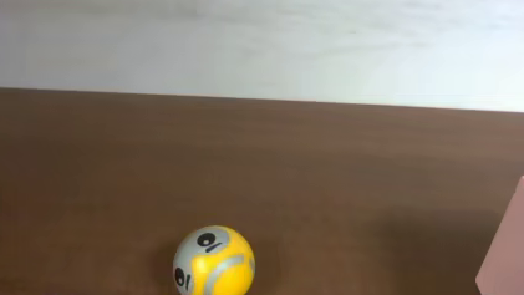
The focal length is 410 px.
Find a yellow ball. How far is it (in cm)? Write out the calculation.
Pixel: (214, 259)
Endpoints: (173, 266), (254, 266)
Size in the image = 254 - 173 = 81 px
Physical size ≈ 5.7 cm
Depth = focal length × physical size / size in the image = 410 × 5.7 / 81 = 28.9 cm
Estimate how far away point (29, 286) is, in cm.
31.0
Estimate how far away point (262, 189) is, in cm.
42.4
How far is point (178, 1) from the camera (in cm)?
55.5
